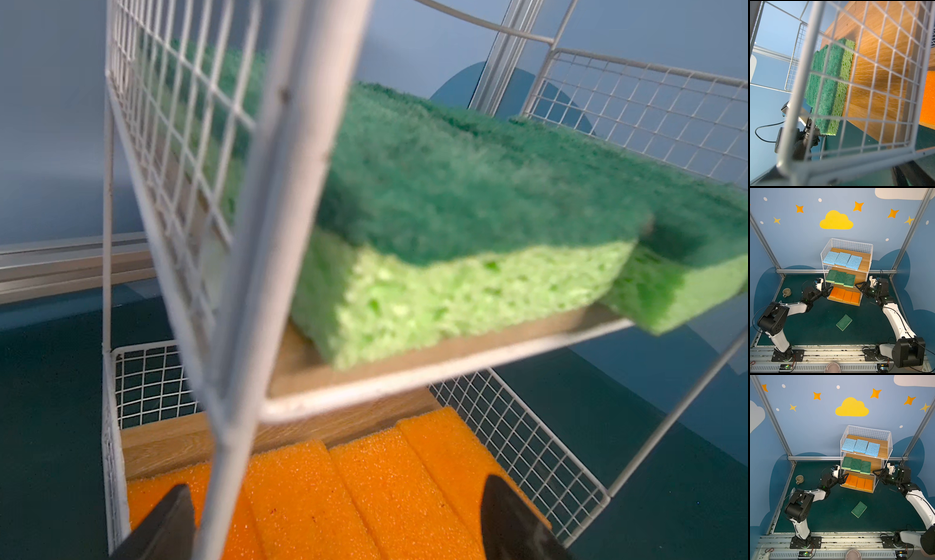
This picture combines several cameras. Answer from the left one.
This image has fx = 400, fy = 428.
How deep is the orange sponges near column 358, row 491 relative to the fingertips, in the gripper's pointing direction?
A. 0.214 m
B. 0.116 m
B.
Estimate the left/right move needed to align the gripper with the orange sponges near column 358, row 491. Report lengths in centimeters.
right: 1.5 cm
